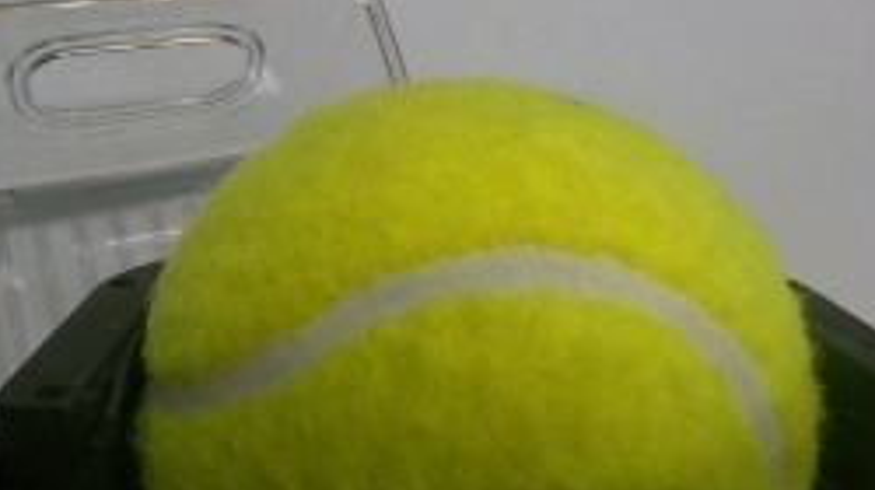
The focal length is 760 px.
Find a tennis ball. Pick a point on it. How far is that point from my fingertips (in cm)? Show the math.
Where the fingertips would meet: pixel (432, 315), depth: about 11.2 cm
Tennis ball: pixel (481, 432), depth: about 5.7 cm
Forward = object depth - fingertip depth = 5.7 - 11.2 = -5.5 cm
Right of the fingertips: about -0.1 cm
Down from the fingertips: about 0.8 cm
Distance = sqrt(forward^2 + right^2 + down^2) = sqrt((-5.5)^2 + (-0.1)^2 + 0.8^2) = 5.6 cm
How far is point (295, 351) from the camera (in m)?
0.06
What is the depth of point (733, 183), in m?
0.28
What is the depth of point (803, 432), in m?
0.07
